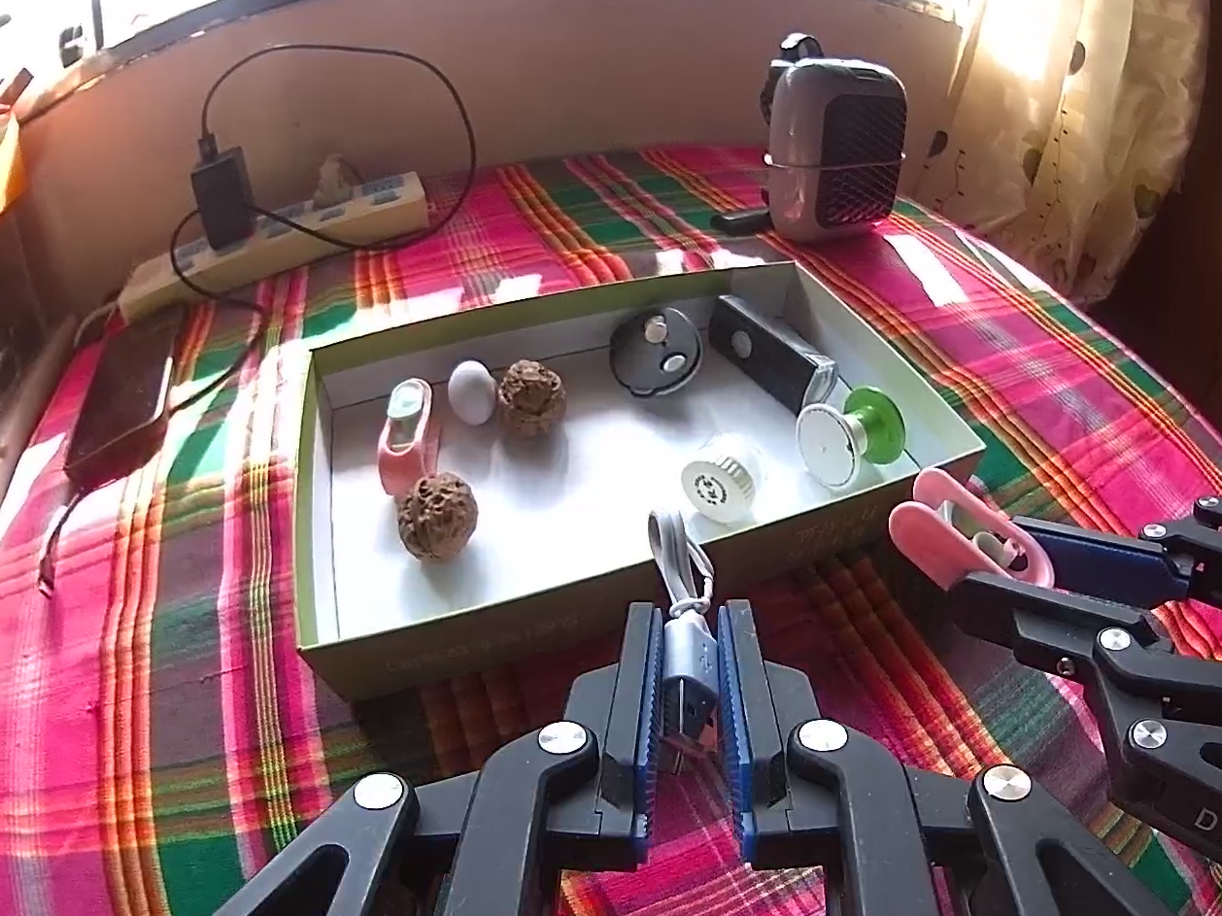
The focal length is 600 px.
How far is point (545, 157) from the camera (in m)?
0.503
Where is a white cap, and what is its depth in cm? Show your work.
Pixel: (721, 475)
Edges: (712, 519), (727, 434)
Size in pixels = sqrt((727 - 712)^2 + (519 - 434)^2) = 86 px
Physical size: about 3.1 cm
Distance from the camera = focal length * physical size / size in pixels = 600 * 3.1 / 86 = 21.6 cm
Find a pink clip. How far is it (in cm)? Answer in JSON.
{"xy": [920, 532], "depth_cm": 14.6}
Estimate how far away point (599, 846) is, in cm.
6.5
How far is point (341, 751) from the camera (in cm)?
14.5
